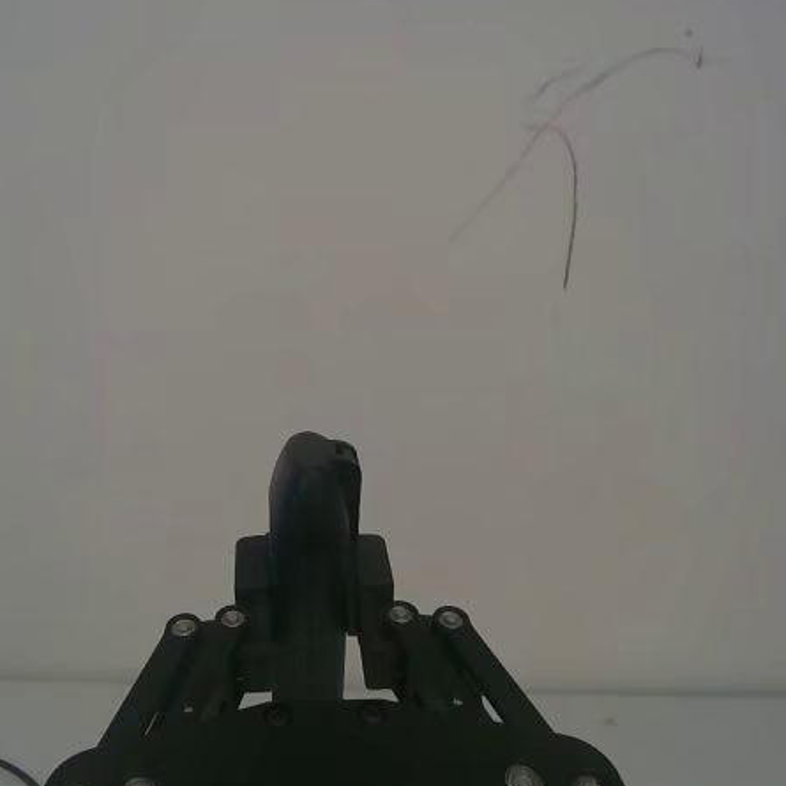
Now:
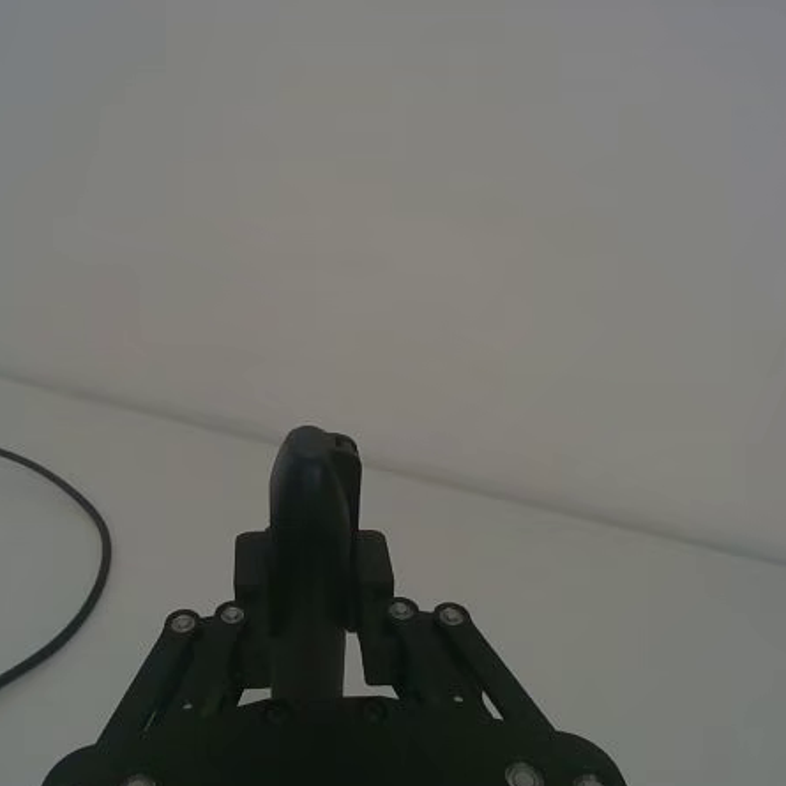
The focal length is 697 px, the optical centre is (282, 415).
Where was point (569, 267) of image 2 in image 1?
hidden
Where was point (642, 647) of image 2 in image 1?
out of view
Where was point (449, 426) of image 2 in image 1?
hidden
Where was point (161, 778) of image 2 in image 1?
on the gripper
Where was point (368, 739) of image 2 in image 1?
on the gripper
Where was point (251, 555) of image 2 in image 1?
on the gripper
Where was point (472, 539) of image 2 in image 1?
hidden
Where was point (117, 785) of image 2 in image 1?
on the gripper
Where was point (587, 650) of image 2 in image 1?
out of view
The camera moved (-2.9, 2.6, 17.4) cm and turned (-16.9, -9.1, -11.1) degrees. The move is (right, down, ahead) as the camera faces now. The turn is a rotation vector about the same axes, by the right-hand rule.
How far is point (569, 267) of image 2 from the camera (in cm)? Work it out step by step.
Same point in image 1: hidden, so can't triangulate
Depth: about 37.3 cm
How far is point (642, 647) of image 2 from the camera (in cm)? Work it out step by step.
Same point in image 1: out of view, so can't triangulate
Depth: about 32.3 cm
